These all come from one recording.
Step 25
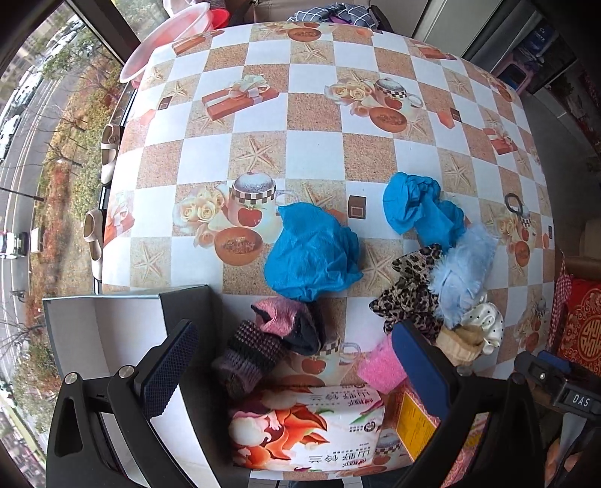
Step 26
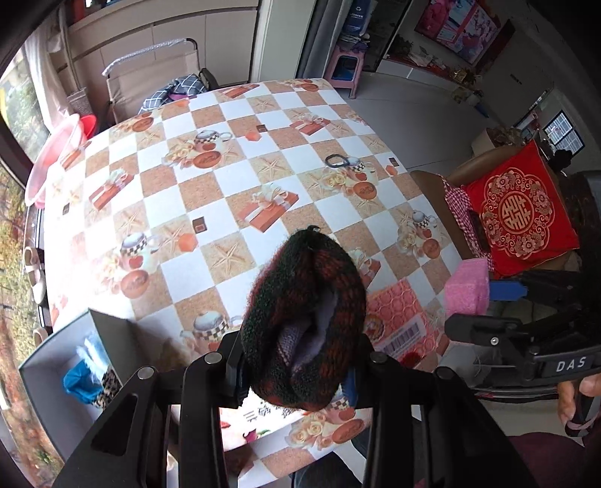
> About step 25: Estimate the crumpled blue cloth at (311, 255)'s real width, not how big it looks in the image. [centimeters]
8.0
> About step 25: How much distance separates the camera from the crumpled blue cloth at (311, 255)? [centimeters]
18.0
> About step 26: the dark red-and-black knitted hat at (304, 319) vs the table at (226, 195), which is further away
table
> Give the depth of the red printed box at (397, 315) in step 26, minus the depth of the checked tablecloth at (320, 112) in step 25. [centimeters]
-6.4
